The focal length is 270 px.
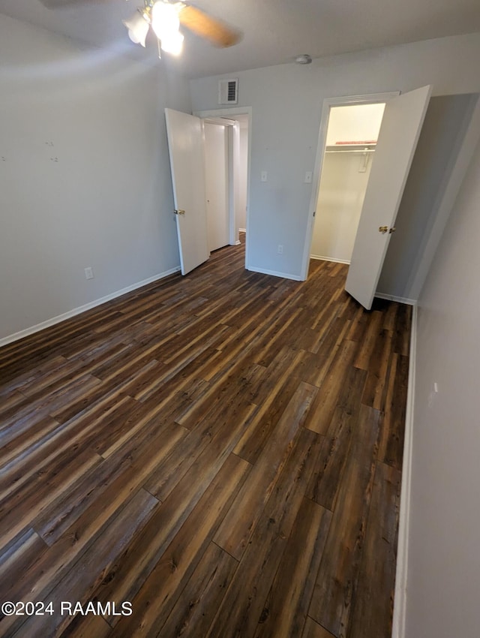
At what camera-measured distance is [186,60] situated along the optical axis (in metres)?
2.78

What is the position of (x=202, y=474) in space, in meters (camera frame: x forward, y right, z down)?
(1.41, -0.20, 0.82)

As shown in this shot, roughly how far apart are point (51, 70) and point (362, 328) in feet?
11.9

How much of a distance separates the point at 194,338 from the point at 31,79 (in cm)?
249

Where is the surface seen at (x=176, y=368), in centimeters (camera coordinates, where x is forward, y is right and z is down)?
(216, -52, 40)

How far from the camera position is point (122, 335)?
2.58m

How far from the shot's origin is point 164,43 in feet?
5.08

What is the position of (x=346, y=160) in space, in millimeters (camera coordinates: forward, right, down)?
(3967, 1599, -2373)

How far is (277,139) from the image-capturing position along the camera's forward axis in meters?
3.26

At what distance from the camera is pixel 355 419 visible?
5.65ft

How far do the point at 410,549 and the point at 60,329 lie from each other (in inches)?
121

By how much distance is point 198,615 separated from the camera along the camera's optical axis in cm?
96

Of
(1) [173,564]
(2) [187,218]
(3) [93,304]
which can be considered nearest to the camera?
(1) [173,564]

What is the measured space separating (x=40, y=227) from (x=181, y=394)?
6.76ft

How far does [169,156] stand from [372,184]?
2546mm

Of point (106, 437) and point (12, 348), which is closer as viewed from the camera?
point (106, 437)

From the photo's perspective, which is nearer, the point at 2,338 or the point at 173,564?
the point at 173,564

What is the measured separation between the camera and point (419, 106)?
2178mm

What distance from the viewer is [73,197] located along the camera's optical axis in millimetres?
2631

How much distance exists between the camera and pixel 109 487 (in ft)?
4.43

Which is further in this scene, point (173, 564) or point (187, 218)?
point (187, 218)

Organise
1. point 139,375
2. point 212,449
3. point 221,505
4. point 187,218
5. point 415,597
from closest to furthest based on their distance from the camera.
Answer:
point 415,597, point 221,505, point 212,449, point 139,375, point 187,218

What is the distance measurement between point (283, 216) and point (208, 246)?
178cm
